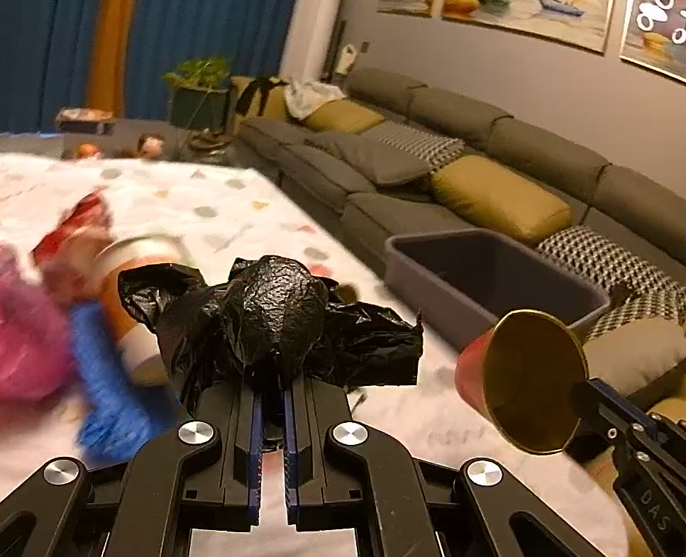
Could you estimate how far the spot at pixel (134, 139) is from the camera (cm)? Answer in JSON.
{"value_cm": 149.8}
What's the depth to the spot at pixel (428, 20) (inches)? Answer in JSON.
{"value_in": 99.2}
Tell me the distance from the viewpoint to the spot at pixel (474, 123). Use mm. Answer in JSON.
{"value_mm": 2141}
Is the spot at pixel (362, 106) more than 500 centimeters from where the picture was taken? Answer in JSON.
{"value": false}
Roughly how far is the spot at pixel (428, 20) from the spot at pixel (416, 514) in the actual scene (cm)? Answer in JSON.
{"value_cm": 308.1}
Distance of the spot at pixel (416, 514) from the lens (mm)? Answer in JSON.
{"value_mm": 59}
